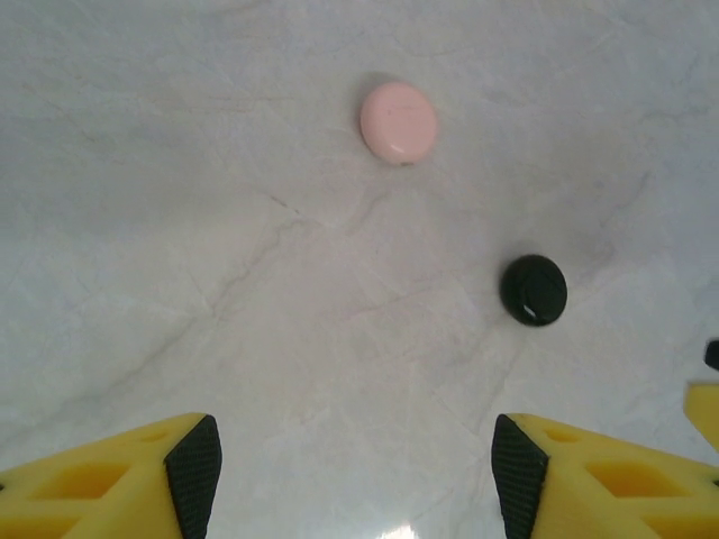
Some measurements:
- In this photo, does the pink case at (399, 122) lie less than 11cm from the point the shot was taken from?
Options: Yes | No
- No
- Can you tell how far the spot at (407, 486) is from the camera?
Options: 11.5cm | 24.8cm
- 24.8cm
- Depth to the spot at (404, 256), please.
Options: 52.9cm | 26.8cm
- 26.8cm
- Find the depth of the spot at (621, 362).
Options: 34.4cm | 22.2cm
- 34.4cm
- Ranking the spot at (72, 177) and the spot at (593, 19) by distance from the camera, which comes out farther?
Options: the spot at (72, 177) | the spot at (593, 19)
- the spot at (593, 19)
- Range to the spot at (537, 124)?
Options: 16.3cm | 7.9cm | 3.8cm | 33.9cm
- 33.9cm
